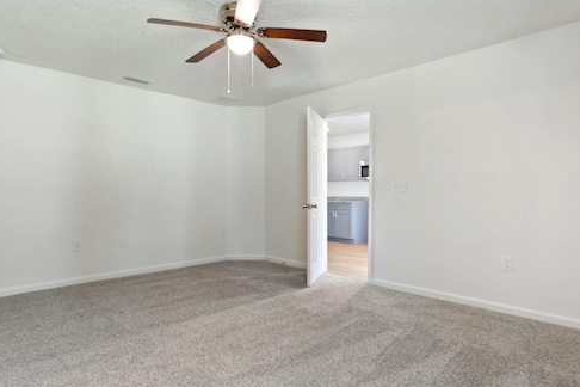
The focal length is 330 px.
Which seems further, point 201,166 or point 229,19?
point 201,166

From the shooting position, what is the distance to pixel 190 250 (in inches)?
192

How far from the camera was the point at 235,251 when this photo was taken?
525 cm

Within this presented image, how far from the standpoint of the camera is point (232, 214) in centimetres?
525

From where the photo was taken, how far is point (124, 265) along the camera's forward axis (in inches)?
171

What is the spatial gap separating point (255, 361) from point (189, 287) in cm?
191

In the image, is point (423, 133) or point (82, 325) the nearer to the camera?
point (82, 325)

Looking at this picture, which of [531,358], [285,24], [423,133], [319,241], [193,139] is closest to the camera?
[531,358]

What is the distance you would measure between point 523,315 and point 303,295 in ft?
6.54

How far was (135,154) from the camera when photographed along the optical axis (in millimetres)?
4398

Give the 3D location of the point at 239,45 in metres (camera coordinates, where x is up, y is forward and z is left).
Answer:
(1.05, 2.33, 0.35)

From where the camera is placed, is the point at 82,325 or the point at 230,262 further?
the point at 230,262

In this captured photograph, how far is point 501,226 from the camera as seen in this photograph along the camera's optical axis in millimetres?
2837

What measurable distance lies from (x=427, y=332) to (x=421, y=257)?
40.9 inches

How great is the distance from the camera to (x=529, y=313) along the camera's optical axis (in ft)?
8.76

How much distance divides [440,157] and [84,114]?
13.4 feet

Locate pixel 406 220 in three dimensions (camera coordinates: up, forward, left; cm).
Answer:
(-29, 348, -128)

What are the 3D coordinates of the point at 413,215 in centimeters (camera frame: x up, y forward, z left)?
(-24, 343, -134)

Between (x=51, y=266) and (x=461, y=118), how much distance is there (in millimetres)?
4656

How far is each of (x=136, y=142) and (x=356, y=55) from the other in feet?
9.91

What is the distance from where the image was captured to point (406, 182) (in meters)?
3.49

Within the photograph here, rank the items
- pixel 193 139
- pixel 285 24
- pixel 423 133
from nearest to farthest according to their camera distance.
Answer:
pixel 285 24 → pixel 423 133 → pixel 193 139

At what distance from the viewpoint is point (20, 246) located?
12.0ft
